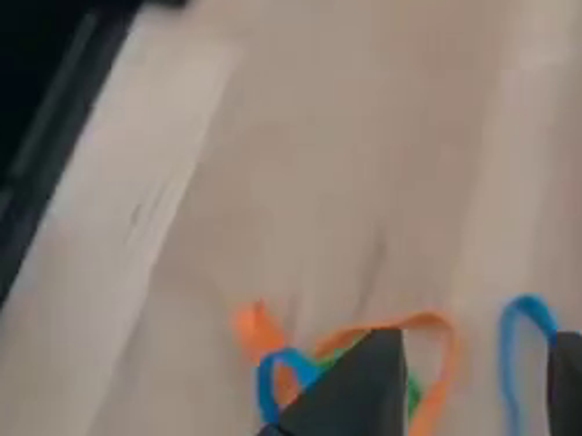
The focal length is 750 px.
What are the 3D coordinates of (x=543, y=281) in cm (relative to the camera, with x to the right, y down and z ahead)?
(7.7, 1.9, 22.0)

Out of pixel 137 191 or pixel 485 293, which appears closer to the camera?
pixel 485 293

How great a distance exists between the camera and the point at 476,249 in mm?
229

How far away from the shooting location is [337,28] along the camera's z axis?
0.897ft

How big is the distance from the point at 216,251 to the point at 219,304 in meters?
0.018

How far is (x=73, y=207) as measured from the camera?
265mm

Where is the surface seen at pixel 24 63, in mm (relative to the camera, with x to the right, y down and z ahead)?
(-95, -56, 293)

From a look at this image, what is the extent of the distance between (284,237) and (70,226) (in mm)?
72

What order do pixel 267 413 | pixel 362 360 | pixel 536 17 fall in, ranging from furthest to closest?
1. pixel 536 17
2. pixel 267 413
3. pixel 362 360

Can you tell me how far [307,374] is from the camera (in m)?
0.204

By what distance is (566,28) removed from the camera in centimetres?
25.4

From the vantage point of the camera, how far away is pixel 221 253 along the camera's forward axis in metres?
0.246

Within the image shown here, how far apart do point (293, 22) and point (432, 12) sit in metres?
0.051

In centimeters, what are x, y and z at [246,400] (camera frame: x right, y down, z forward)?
(-1.2, 5.4, 22.6)

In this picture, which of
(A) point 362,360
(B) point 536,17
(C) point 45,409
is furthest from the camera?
(B) point 536,17

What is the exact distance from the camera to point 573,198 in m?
0.229

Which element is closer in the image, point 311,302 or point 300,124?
point 311,302

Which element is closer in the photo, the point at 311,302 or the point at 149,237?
the point at 311,302

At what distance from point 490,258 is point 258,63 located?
109 mm

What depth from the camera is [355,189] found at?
0.246 metres

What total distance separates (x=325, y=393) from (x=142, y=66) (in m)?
0.222

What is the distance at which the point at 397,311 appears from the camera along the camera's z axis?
226mm

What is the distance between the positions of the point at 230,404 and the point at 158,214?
69 millimetres
